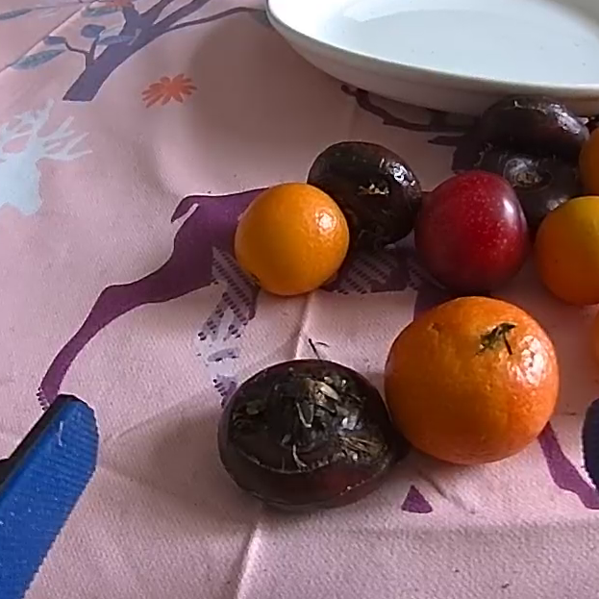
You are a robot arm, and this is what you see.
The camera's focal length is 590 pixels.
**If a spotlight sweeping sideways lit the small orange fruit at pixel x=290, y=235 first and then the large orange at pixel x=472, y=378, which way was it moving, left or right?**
right

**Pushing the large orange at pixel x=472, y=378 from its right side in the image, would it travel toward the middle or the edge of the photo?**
the middle

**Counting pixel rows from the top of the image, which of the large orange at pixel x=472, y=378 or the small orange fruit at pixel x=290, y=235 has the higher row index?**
the large orange

